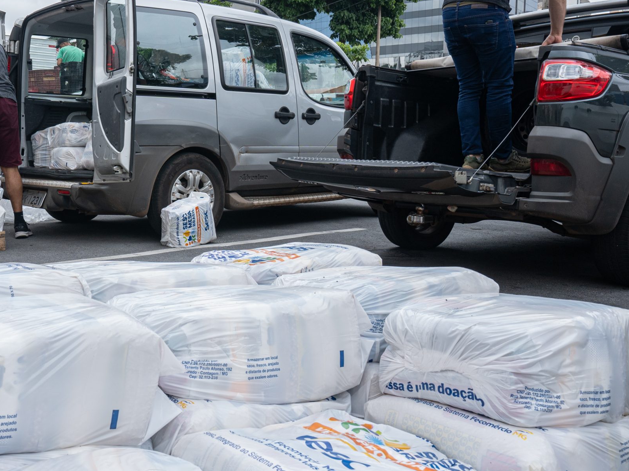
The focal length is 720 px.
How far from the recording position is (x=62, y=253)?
18.2ft

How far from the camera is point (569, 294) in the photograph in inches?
177

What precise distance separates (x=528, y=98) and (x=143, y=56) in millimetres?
3053

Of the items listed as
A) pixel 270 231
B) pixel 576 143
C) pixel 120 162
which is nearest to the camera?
pixel 576 143

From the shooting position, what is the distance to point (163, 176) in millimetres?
6101

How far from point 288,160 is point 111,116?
172 cm

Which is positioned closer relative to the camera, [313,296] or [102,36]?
[313,296]

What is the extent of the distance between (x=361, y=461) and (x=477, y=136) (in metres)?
3.43

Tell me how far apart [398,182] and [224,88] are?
2657 millimetres

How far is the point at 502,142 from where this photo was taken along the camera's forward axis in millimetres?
4599

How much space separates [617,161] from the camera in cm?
424

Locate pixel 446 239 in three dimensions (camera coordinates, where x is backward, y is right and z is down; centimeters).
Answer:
(-656, 117, 3)

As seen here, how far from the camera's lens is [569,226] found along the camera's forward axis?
14.3 feet

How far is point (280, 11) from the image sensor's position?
1054 inches

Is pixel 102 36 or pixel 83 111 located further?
pixel 83 111

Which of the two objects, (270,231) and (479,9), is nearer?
(479,9)

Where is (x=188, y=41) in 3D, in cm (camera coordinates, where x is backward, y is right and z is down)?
(-620, -110, -170)

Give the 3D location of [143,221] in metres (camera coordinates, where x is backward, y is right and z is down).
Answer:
(-7.61, -1.84, -0.15)

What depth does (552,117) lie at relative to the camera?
4.13 m

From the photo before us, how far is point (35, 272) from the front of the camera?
2.06 meters

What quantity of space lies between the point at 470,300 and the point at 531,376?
15.8 inches

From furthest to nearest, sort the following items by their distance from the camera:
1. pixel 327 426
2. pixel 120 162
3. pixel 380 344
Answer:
pixel 120 162 → pixel 380 344 → pixel 327 426

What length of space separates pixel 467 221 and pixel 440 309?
3103 millimetres
